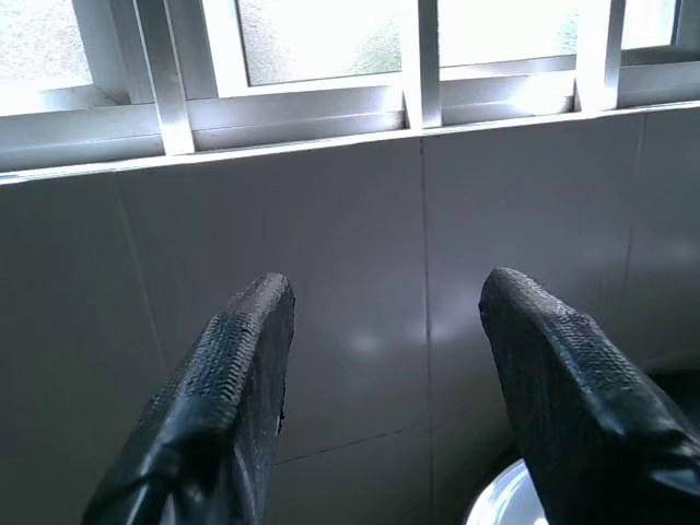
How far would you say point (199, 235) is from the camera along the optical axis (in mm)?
274

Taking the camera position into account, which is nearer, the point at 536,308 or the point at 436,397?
the point at 536,308

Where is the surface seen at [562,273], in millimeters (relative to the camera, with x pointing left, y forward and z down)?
(-171, 357, 13)

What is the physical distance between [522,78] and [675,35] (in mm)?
201

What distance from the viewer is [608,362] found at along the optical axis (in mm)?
64

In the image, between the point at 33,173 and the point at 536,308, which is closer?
the point at 536,308

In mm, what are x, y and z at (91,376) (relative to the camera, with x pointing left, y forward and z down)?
(164, 280, 76)

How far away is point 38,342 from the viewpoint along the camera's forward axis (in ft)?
0.874

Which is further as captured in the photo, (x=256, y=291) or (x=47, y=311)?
(x=47, y=311)

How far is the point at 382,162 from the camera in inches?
11.61

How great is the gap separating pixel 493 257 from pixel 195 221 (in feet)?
0.705

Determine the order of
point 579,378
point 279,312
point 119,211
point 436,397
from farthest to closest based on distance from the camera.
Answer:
point 436,397 > point 119,211 > point 279,312 > point 579,378

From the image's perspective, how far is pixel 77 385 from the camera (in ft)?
0.914

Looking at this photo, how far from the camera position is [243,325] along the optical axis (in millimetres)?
74

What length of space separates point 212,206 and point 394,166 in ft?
0.395

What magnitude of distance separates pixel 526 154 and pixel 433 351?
163 millimetres

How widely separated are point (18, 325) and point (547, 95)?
44.1 centimetres

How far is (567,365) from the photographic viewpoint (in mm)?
65

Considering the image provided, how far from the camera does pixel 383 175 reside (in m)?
0.297

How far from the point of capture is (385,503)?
14.67 inches

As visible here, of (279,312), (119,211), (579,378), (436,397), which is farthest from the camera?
(436,397)

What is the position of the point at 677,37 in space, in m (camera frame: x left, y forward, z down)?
(-0.331, 0.449, -0.223)

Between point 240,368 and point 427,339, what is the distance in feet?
0.952
